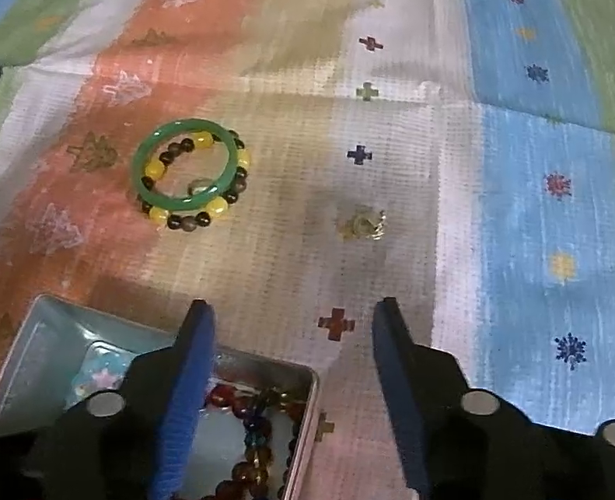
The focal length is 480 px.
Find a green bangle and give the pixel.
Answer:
(188, 169)

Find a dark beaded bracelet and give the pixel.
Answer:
(256,447)

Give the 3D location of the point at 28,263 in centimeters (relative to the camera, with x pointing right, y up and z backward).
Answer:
(-18.1, -1.3, -27.5)

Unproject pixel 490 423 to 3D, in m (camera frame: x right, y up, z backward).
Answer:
(0.032, -0.031, -0.076)

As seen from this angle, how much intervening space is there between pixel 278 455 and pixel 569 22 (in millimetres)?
451

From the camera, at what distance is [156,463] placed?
70 millimetres

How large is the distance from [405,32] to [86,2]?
12.77 inches

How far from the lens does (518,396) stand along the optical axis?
0.237 m

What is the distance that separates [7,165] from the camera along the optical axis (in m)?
0.316

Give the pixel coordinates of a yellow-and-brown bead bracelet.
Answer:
(218, 210)

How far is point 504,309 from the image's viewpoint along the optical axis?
264 millimetres

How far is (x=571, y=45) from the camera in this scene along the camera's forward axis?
1.199 feet

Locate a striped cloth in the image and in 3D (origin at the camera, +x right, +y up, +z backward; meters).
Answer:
(536, 128), at (0.170, 0.086, -0.317)

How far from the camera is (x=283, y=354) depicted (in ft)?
0.851

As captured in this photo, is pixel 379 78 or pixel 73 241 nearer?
pixel 73 241

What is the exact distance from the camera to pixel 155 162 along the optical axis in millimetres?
318

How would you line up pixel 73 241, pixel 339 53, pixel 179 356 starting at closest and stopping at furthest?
pixel 179 356 → pixel 73 241 → pixel 339 53

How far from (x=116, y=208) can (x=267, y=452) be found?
0.184 metres

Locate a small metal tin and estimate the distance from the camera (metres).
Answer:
[295,478], 0.174 metres

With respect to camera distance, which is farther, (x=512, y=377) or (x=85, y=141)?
(x=85, y=141)

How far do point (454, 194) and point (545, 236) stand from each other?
0.221 ft

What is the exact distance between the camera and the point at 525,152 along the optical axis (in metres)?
0.309
